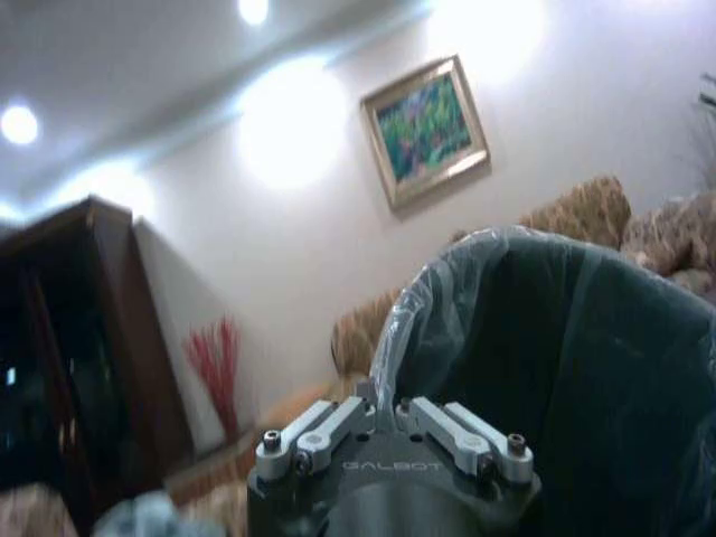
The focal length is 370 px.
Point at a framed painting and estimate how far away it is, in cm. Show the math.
Location: (423, 125)
Endpoints: (372, 149), (476, 114)
Size in pixels = √((476 − 372)² + (149 − 114)²) = 110 px
True size ≈ 79.7 cm
Depth = focal length × true size ÷ size in pixels = 370 × 79.7 ÷ 110 = 268.1 cm
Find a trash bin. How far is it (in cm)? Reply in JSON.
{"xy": [580, 352], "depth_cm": 28.5}
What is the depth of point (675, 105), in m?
2.699
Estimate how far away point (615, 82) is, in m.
2.714
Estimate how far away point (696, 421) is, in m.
0.238
